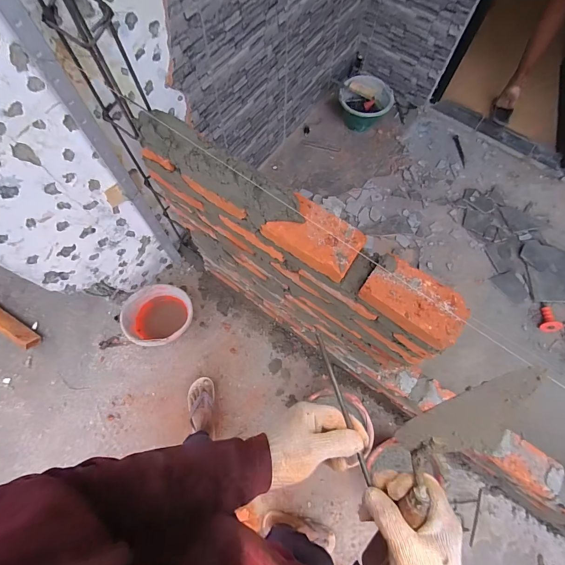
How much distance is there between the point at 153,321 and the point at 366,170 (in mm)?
1227

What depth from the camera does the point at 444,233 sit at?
1.511 metres

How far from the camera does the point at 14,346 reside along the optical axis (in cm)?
133.0

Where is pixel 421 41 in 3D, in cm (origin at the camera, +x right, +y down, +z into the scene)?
(65.8, -113.5, 151.6)

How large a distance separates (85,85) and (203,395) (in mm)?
1000

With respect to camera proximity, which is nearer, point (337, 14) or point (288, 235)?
point (288, 235)

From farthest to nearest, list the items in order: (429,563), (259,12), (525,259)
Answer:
(525,259)
(259,12)
(429,563)

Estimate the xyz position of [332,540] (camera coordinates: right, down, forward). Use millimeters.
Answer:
(171, 879, 1092)

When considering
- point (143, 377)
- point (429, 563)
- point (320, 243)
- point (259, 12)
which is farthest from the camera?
point (143, 377)

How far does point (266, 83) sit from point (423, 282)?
3.484ft

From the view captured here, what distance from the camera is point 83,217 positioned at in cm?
93.9

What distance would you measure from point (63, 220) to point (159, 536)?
0.876 metres

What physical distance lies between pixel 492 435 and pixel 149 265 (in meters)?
1.364

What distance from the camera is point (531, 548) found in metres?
1.102

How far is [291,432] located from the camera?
1.201 ft

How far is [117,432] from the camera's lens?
1.227 meters

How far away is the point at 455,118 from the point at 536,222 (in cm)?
68.9

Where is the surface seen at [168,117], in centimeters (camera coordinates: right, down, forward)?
(-24.3, -35.4, 69.6)

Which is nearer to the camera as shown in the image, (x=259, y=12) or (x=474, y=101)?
(x=259, y=12)

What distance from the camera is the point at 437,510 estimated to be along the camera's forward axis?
1.086 ft

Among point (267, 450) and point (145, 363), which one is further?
point (145, 363)

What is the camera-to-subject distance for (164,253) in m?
1.371

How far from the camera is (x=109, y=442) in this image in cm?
121.1
